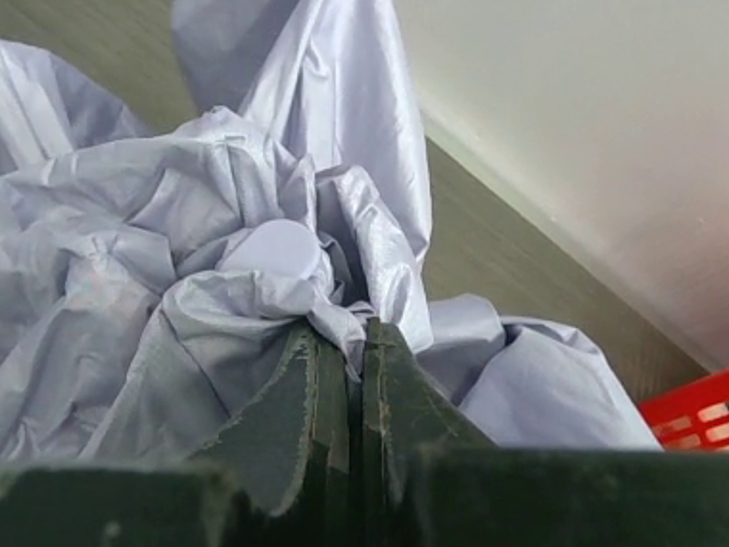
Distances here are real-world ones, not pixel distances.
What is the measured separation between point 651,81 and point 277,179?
52.1cm

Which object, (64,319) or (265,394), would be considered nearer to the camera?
(265,394)

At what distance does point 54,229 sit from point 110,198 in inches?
0.63

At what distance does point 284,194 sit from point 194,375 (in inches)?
1.96

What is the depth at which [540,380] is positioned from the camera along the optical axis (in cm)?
20.3

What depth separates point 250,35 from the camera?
0.259 meters

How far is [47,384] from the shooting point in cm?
18.2

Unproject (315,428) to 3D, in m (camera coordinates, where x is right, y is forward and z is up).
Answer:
(-0.006, 0.094, -0.019)

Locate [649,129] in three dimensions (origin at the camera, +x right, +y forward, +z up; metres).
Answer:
(0.248, 0.649, 0.126)

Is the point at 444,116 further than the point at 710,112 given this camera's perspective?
Yes

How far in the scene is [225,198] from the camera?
184mm

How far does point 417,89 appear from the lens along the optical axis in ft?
2.284

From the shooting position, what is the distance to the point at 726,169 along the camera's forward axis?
2.151ft

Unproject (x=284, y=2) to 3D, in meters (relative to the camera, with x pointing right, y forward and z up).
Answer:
(-0.027, 0.252, 0.092)

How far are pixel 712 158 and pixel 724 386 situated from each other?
0.217 meters

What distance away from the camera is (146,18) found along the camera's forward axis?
560mm

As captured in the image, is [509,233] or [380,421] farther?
[509,233]

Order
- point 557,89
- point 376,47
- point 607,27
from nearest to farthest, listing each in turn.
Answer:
point 376,47 → point 607,27 → point 557,89

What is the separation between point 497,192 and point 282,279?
58.7cm

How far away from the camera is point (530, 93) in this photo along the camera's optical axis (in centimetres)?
66.1

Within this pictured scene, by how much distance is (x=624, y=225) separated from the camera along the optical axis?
2.427 feet

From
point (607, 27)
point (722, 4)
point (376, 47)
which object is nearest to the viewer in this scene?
point (376, 47)

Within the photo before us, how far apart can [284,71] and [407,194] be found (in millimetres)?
55
